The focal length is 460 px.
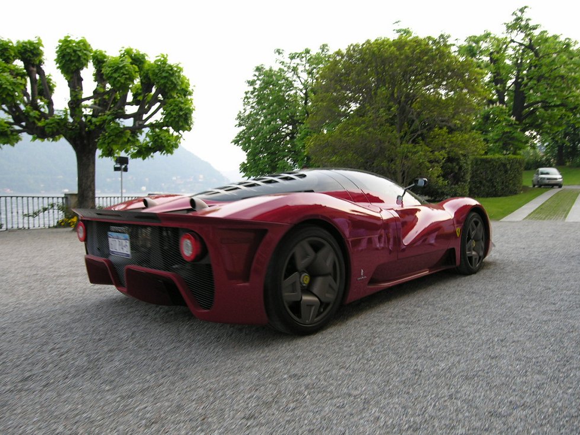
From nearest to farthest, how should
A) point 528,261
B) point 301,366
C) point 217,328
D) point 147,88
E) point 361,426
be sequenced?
point 361,426, point 301,366, point 217,328, point 528,261, point 147,88

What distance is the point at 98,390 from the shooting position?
2386 millimetres

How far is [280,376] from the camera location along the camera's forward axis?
8.19 feet

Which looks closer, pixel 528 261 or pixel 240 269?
pixel 240 269

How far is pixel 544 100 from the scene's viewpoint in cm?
3268

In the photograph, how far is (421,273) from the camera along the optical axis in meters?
4.24

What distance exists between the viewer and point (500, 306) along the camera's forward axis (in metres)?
3.73

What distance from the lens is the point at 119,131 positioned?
13522mm

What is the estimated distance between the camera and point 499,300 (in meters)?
3.91

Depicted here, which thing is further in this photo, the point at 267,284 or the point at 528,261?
the point at 528,261

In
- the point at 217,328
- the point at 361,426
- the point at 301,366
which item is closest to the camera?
the point at 361,426

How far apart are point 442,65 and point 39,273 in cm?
1440

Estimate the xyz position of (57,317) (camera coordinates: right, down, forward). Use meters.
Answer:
(-1.91, 0.82, 3.77)

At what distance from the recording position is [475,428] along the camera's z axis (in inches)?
76.1

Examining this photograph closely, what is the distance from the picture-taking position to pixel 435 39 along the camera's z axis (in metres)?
16.3

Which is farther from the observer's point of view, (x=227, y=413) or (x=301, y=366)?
(x=301, y=366)

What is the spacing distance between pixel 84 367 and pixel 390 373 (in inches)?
69.4

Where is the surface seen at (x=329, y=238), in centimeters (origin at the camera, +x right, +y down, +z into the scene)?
(28, 14, 322)

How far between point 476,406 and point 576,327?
1.56 meters

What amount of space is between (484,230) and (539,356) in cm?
272

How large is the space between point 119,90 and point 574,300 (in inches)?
508

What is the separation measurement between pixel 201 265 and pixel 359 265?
4.03 ft

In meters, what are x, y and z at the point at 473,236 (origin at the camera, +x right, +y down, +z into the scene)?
(2.01, 0.21, 5.04)
